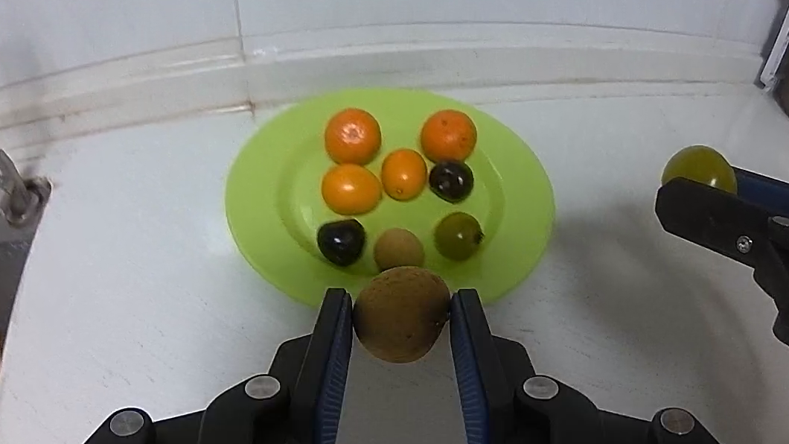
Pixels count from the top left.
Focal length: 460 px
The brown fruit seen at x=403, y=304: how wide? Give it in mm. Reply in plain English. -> Edge to edge, the brown fruit seen at x=403, y=304 spans 23 mm.
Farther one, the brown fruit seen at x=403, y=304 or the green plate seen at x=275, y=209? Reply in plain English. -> Of the two, the brown fruit seen at x=403, y=304 and the green plate seen at x=275, y=209, the farther is the green plate.
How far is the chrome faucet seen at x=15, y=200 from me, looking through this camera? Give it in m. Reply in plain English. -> The depth of the chrome faucet seen at x=15, y=200 is 0.278 m.
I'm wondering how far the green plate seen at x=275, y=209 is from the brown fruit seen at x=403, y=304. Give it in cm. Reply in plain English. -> The estimated distance from the green plate seen at x=275, y=209 to the brown fruit seen at x=403, y=304 is 19.3 cm.
